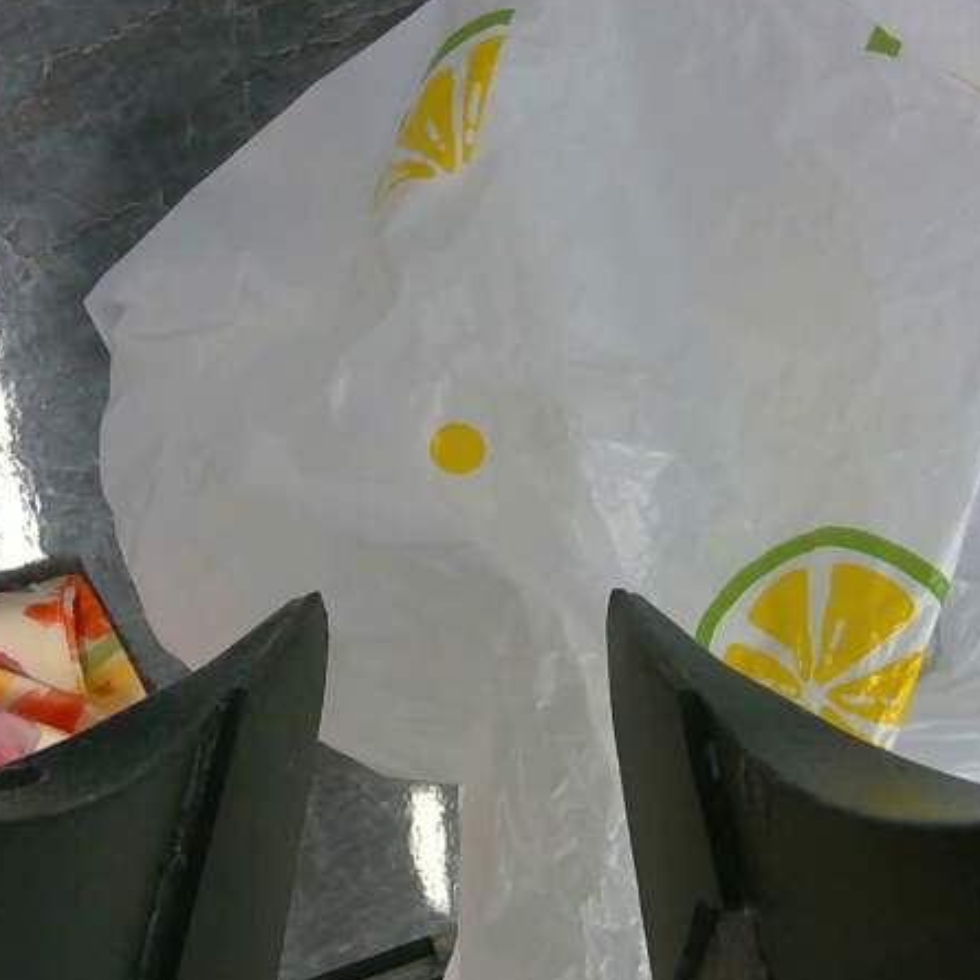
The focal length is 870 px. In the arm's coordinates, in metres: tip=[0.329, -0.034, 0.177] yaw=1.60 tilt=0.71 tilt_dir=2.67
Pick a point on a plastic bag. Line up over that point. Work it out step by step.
Plastic bag: at (650, 282)
Where the gripper would land: (416, 566)
Error right in the picture ≈ 0.057 m
Error up in the picture ≈ 0.054 m
Picture right, in the arm's axes = (cos(yaw), sin(yaw)) = (cos(1.60), sin(1.60)) = (-0.029, 1.000)
Picture up, in the arm's axes = (-sin(yaw), cos(yaw)) = (-1.000, -0.029)
Move = error right × picture right + error up × picture up = 0.057 × (-0.029, 1.000) + 0.054 × (-1.000, -0.029) = (-0.056, 0.055) m
Goal = tip + move = (0.329, -0.034) + (-0.056, 0.055) = (0.273, 0.021) m
Distance to move = √((-0.056)² + 0.055²) = 0.078 m
Lined up before the move (within 0.02 m)? 0.078 ≥ 0.02, so no
